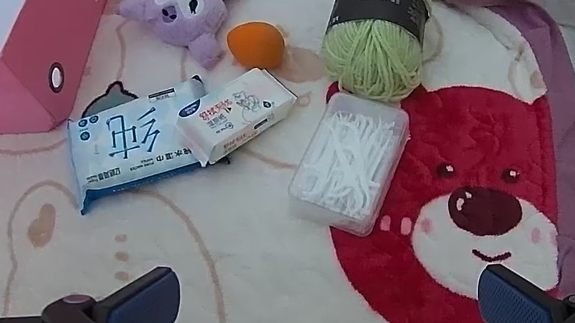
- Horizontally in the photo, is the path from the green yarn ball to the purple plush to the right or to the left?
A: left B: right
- A
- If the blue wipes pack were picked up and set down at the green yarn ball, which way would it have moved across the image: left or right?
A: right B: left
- A
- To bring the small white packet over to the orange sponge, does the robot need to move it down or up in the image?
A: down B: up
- B
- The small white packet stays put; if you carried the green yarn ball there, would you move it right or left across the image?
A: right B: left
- B
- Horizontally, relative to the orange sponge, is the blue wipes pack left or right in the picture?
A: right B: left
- B
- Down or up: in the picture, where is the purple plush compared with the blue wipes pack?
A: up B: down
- A
